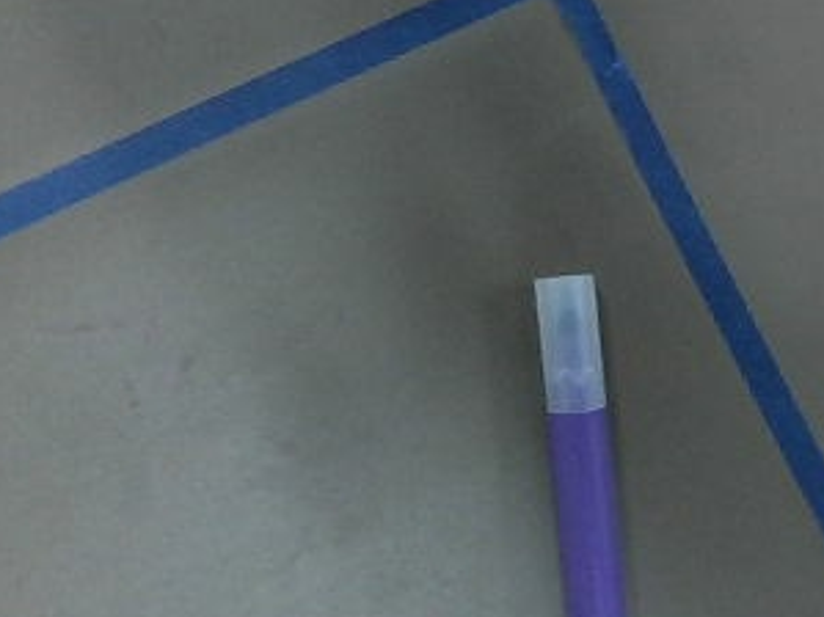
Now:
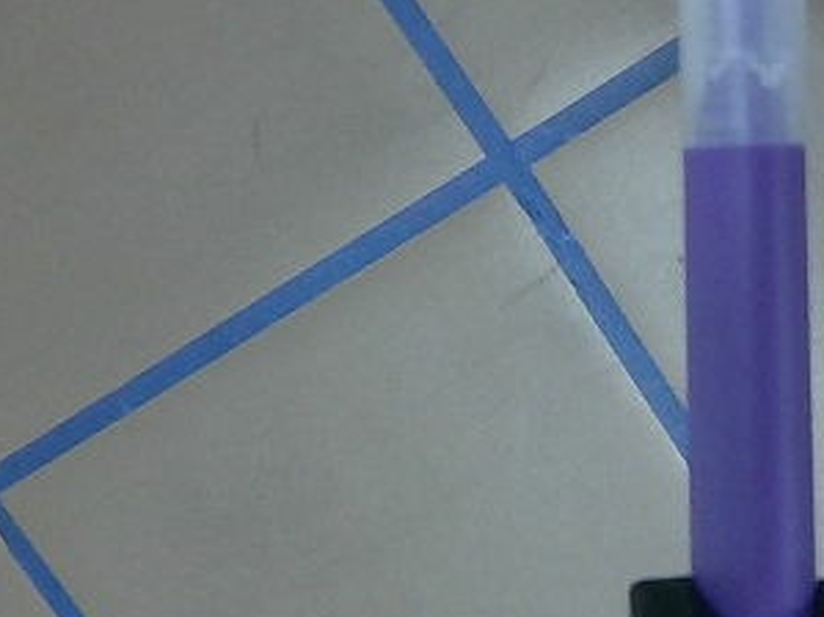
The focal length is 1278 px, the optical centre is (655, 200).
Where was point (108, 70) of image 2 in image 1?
out of view
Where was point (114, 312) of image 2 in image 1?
out of view
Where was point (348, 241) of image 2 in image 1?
[331, 44]
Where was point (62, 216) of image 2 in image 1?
out of view
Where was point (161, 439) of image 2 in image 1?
out of view
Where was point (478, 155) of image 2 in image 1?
out of view
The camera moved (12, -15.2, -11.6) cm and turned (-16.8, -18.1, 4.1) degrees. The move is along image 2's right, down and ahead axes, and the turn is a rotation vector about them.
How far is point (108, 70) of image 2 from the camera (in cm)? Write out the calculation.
Same point in image 1: out of view, so can't triangulate
Estimated depth ~ 43.6 cm
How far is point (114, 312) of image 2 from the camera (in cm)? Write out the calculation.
Same point in image 1: out of view, so can't triangulate
Estimated depth ~ 45.6 cm
